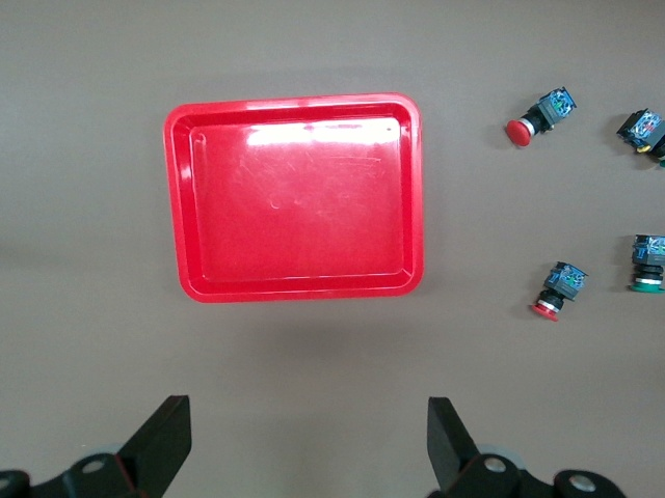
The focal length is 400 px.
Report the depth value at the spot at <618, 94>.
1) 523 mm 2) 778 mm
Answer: 1) 523 mm
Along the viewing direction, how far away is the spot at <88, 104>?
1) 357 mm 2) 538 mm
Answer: 2) 538 mm
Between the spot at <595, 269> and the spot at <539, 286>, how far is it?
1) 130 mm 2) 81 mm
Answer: 2) 81 mm
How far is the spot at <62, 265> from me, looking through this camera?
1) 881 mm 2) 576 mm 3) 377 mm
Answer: 2) 576 mm
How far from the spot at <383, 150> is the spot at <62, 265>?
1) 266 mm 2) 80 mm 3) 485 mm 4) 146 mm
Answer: 3) 485 mm
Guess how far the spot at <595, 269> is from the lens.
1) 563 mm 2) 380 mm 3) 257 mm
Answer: 1) 563 mm
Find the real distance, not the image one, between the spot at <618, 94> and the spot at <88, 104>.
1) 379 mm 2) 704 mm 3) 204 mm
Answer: 2) 704 mm
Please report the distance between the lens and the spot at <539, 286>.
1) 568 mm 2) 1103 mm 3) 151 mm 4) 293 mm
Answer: 1) 568 mm
